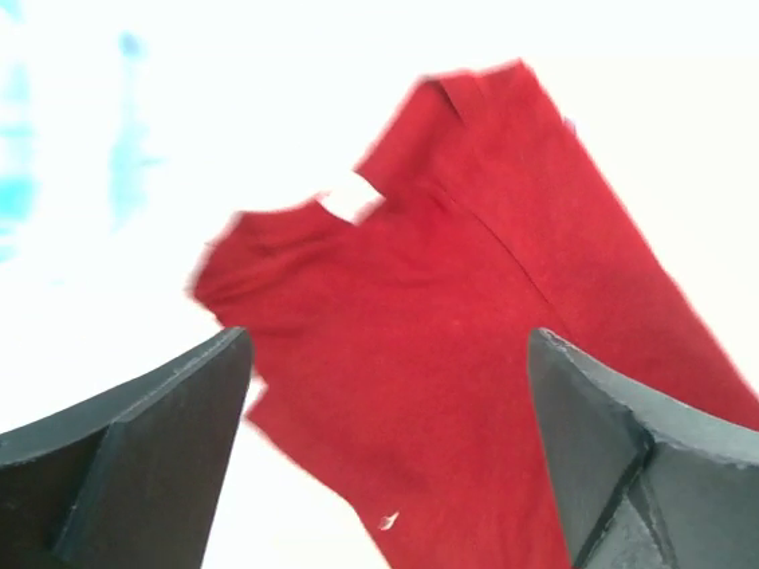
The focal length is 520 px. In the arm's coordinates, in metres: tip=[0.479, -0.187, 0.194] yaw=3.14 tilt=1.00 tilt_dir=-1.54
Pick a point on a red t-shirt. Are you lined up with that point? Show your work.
Red t-shirt: at (421, 330)
Where the gripper would land if it went straight down: (413, 337)
Error right in the picture ≈ 0.005 m
Error up in the picture ≈ 0.004 m
Picture right, in the arm's axes = (cos(yaw), sin(yaw)) = (cos(3.14), sin(3.14)) = (-1.000, 0.002)
Picture up, in the arm's axes = (-sin(yaw), cos(yaw)) = (-0.002, -1.000)
Move = error right × picture right + error up × picture up = 0.005 × (-1.000, 0.002) + 0.004 × (-0.002, -1.000) = (-0.005, -0.004) m
Goal = tip + move = (0.479, -0.187) + (-0.005, -0.004) = (0.474, -0.191) m
Distance to move = √((-0.005)² + (-0.004)²) = 0.006 m
Lined up (within 0.02 m)? 0.006 < 0.02, so yes
